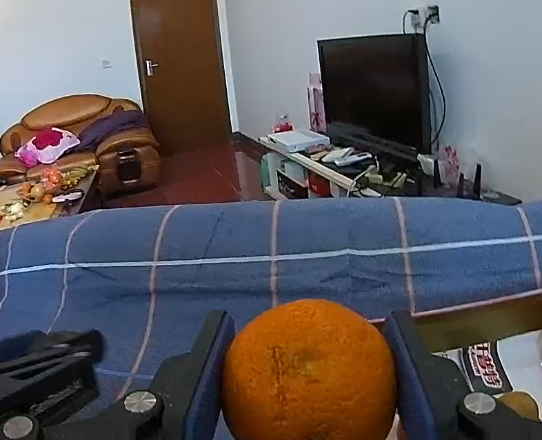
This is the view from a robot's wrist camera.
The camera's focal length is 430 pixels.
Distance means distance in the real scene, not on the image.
Between pixel (533, 313) and pixel (287, 45), how far is it? Round it.
About 2.8 meters.
Along the optical axis, what's the offset from pixel (348, 66) to pixel (287, 45)? Round it.
1.0 meters, approximately.
Quick one: depth of pixel (68, 261)? Round it.
Its depth is about 0.3 meters.
is pixel (130, 381) further away than 0.51 meters from cam
True or false?
false
From the camera's point of view, how much farther is pixel (335, 51) than pixel (533, 313)? Round it.
It's 1.6 meters deeper.
Say the depth of pixel (154, 150). Round it.
Approximately 3.2 meters.
Can you estimate how far pixel (154, 150) is from pixel (68, 261)? Round it.
Around 3.0 meters, point to point.
